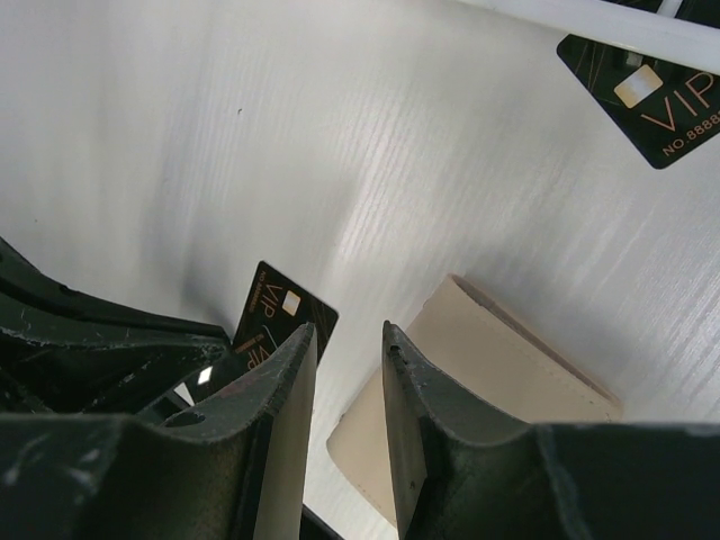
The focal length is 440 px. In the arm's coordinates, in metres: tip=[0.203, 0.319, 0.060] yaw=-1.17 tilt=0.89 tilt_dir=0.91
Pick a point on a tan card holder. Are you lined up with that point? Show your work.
Tan card holder: at (461, 331)
Spot straight below the gripper: (405, 309)
Error right in the picture ≈ 0.030 m
Error up in the picture ≈ -0.002 m
Picture right, in the arm's axes = (cos(yaw), sin(yaw)) = (cos(-1.17), sin(-1.17)) = (0.390, -0.921)
Picture up, in the arm's axes = (-sin(yaw), cos(yaw)) = (0.921, 0.390)
Move = error right × picture right + error up × picture up = 0.030 × (0.390, -0.921) + (-0.002) × (0.921, 0.390) = (0.010, -0.028) m
New position = tip + move = (0.203, 0.319) + (0.010, -0.028) = (0.213, 0.291) m
Distance to move = √(0.010² + (-0.028)²) = 0.030 m
Lined up (within 0.02 m)? 0.030 ≥ 0.02, so no
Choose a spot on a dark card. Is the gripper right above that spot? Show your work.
Dark card: at (278, 304)
Spot straight below the gripper: (405, 309)
Error right in the picture ≈ -0.070 m
Error up in the picture ≈ -0.005 m
Picture right, in the arm's axes = (cos(yaw), sin(yaw)) = (cos(-1.17), sin(-1.17)) = (0.390, -0.921)
Picture up, in the arm's axes = (-sin(yaw), cos(yaw)) = (0.921, 0.390)
Move = error right × picture right + error up × picture up = -0.070 × (0.390, -0.921) + (-0.005) × (0.921, 0.390) = (-0.032, 0.063) m
New position = tip + move = (0.203, 0.319) + (-0.032, 0.063) = (0.171, 0.382) m
Distance to move = √((-0.032)² + 0.063²) = 0.071 m
Lined up (within 0.02 m)? 0.071 ≥ 0.02, so no
